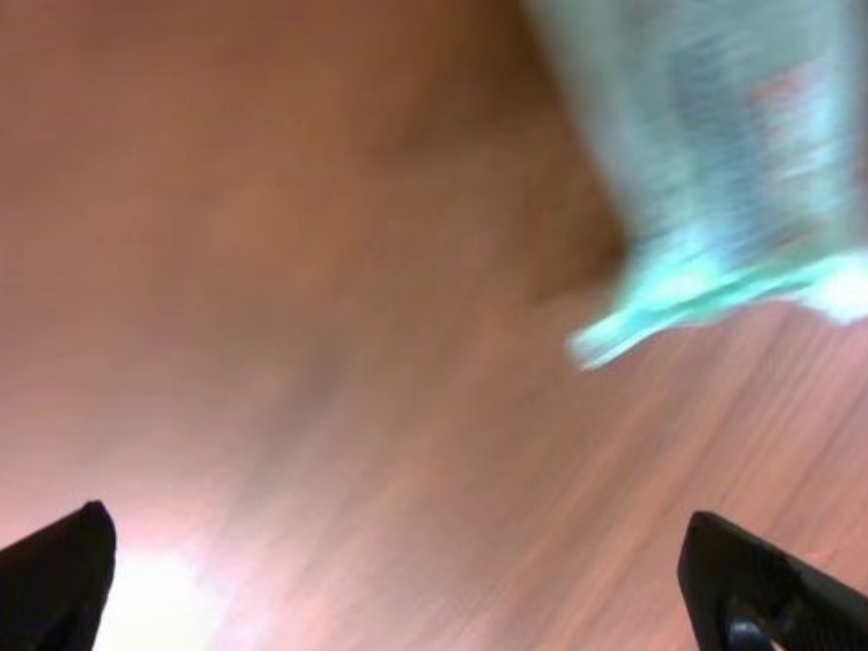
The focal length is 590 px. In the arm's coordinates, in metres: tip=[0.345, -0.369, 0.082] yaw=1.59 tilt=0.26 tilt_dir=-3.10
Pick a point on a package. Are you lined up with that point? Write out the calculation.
Package: at (722, 87)
Going straight down, the gripper lands at: (401, 388)
Gap right in the image ~ 0.090 m
Gap up in the image ~ 0.089 m
Image right, in the arm's axes = (cos(yaw), sin(yaw)) = (cos(1.59), sin(1.59)) = (-0.019, 1.000)
Image up, in the arm's axes = (-sin(yaw), cos(yaw)) = (-1.000, -0.019)
Move = gap right * image right + gap up * image up = 0.090 * (-0.019, 1.000) + 0.089 * (-1.000, -0.019) = (-0.091, 0.088) m
Target = tip + move = (0.345, -0.369) + (-0.091, 0.088) = (0.254, -0.281) m
Length of the move = sqrt((-0.091)**2 + 0.088**2) = 0.127 m
Lined up (within 0.02 m)? 0.127 >= 0.02, so no
